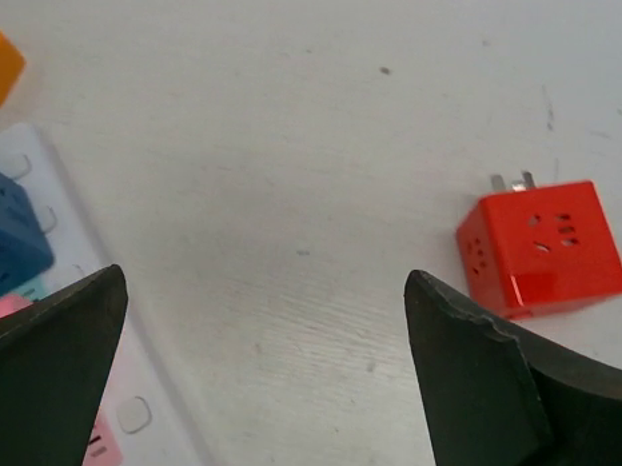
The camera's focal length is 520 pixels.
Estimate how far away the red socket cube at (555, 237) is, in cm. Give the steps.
True span: about 7.5 cm
Edges: (463, 261), (607, 225)
Apparent span = sqrt((607 - 463)^2 + (261 - 225)^2) = 148 px
Distance from the camera = focal length * true span / apparent span = 520 * 7.5 / 148 = 26.4 cm
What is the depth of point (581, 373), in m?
0.078
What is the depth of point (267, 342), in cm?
30.5
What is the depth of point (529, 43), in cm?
35.9
